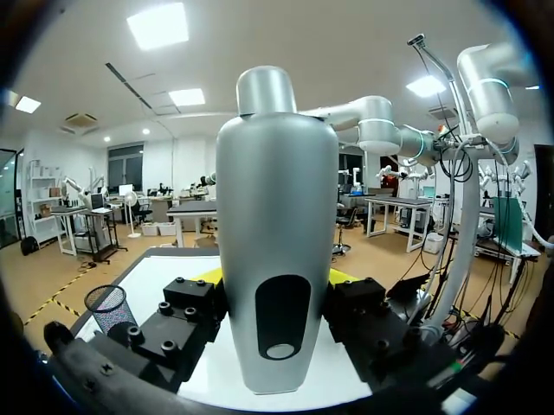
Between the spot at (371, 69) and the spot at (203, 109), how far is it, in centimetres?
320.1 centimetres
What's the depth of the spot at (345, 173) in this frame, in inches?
201.8 inches
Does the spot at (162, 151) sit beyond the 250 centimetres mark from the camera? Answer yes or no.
yes
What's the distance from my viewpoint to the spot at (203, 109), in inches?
128.2 inches
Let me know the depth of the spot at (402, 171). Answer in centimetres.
274.9 centimetres
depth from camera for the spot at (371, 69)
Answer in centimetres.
182.4 centimetres
